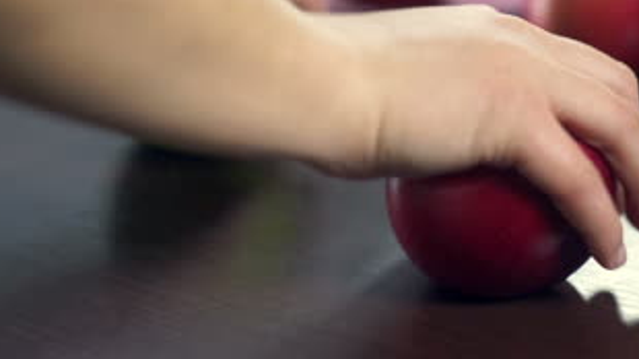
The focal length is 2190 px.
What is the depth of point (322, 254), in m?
0.81
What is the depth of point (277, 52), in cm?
67.6
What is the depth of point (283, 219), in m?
0.84
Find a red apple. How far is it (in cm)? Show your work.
Pixel: (487, 232)
Edge pixels: (390, 217), (586, 248)
Size in pixels = √((586 − 390)² + (248 − 217)²) = 198 px
Physical size ≈ 6.8 cm
Depth = focal length × physical size ÷ size in pixels = 2190 × 6.8 ÷ 198 = 75.2 cm
